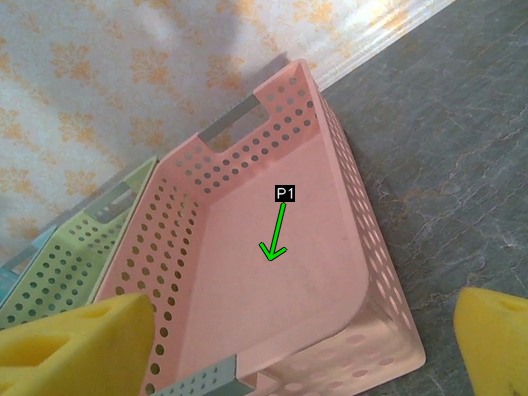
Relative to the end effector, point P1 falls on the left.
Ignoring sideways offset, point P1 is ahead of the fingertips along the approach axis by 0.177m.
